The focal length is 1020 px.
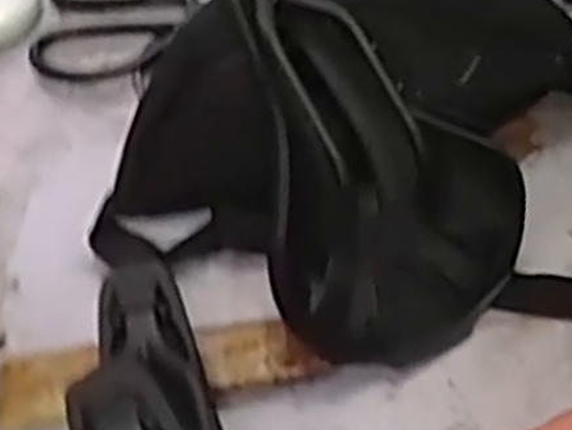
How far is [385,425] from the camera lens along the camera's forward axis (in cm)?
48.2

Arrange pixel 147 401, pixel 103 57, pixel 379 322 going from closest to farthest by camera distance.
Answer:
pixel 147 401 < pixel 379 322 < pixel 103 57

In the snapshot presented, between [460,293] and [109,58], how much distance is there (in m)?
0.272

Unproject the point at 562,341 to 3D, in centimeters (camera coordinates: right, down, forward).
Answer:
(13.7, 6.3, 49.6)

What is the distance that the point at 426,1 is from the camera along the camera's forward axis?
544 millimetres

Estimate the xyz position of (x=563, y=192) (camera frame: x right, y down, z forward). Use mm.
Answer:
(153, -12, 549)

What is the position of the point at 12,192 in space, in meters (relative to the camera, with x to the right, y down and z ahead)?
(-0.151, -0.013, 0.591)

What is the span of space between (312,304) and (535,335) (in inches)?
4.59

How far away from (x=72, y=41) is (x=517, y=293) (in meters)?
0.315

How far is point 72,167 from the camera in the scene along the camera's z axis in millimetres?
595

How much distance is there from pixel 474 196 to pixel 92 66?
26.3 cm

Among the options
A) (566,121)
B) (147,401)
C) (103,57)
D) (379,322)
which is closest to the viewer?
(147,401)

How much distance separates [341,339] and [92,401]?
0.123 meters

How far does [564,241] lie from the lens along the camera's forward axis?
0.529m

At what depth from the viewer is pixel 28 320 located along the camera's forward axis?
53.7 centimetres

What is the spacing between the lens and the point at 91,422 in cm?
40.1

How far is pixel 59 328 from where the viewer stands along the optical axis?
0.527 m

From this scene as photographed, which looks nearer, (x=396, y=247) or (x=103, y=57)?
(x=396, y=247)

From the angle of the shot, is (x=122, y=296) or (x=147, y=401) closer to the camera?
(x=147, y=401)

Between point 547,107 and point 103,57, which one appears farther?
point 103,57

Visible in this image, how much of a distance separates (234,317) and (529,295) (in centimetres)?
15.0

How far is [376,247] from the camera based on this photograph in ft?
1.635

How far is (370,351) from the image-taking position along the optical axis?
482mm
